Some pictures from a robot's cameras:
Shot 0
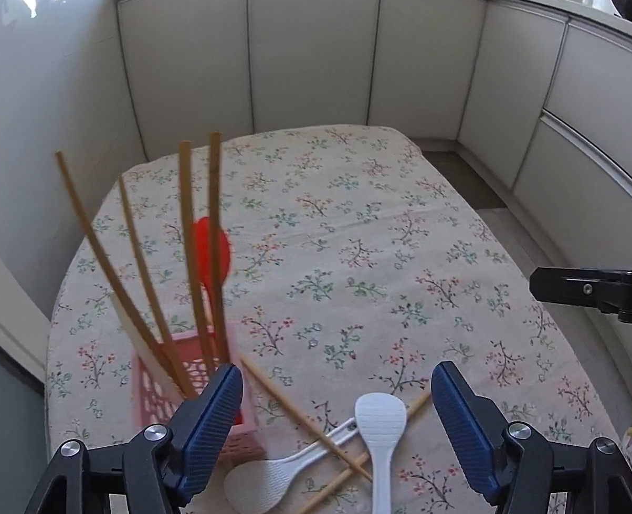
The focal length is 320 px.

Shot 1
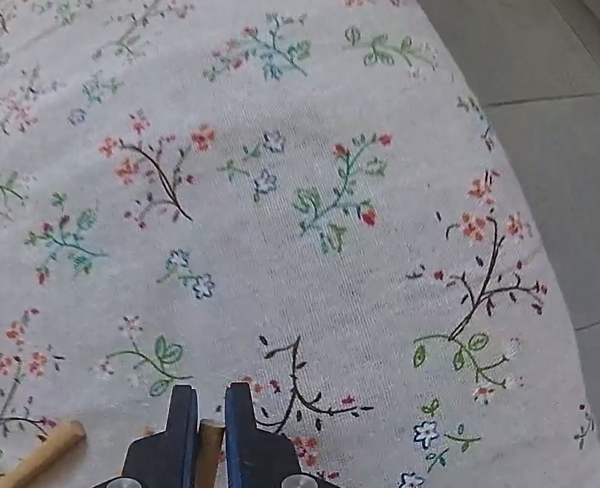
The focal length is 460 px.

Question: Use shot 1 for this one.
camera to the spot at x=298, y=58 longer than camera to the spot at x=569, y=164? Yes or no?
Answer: no

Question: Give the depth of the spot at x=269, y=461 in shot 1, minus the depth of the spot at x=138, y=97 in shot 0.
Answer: -77.6cm

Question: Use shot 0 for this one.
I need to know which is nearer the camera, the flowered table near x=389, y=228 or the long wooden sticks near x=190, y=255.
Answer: the long wooden sticks

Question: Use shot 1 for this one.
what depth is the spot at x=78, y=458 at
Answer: 15.1cm

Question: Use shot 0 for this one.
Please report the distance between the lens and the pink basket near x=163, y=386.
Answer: 20.1cm

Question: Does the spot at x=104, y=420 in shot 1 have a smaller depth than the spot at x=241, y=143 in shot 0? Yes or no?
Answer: yes

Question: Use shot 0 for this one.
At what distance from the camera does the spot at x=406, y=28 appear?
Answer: 85.4cm

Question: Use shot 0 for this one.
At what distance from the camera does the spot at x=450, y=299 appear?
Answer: 35.3cm

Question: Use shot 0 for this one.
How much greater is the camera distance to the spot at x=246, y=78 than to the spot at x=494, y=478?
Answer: 85.7cm

